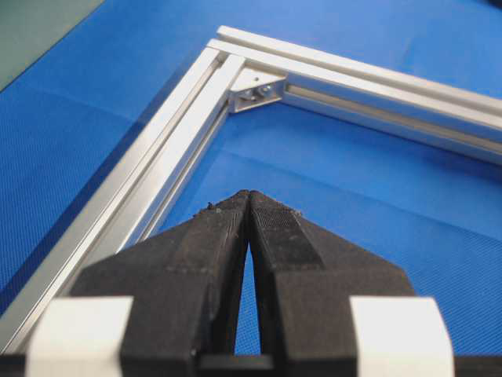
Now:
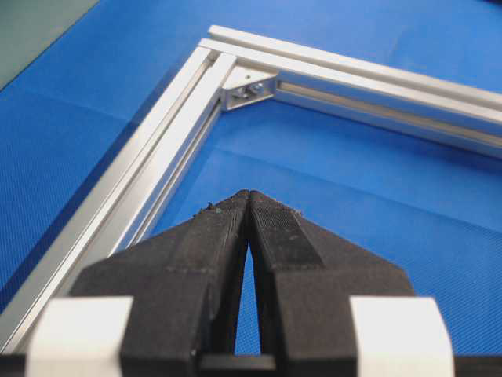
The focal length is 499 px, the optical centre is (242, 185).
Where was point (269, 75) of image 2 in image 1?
[278, 77]
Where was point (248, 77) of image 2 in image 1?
[256, 79]
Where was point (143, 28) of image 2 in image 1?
[150, 28]
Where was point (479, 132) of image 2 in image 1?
[490, 139]
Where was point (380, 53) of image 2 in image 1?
[389, 58]
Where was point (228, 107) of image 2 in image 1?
[236, 109]
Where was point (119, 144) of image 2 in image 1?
[125, 144]
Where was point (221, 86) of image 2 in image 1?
[229, 87]
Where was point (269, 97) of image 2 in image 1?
[277, 100]
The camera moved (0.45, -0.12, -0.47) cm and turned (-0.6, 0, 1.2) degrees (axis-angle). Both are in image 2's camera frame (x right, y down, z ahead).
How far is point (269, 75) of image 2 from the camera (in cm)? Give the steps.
Match in image 1: (278, 77)
Lens distortion: small
Without the rotation = (278, 77) rotated by (0.6, 0, -1.2) degrees = (276, 71)
Shift in x = 276 - 269 = 7 px, too small to triangulate
Estimated depth ~ 34.4 cm
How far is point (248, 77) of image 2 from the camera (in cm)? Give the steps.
Match in image 1: (256, 79)
Lens distortion: small
Without the rotation = (256, 79) rotated by (0.6, 0, -1.2) degrees = (254, 73)
Shift in x = 254 - 248 = 6 px, too small to triangulate
Estimated depth ~ 34.4 cm
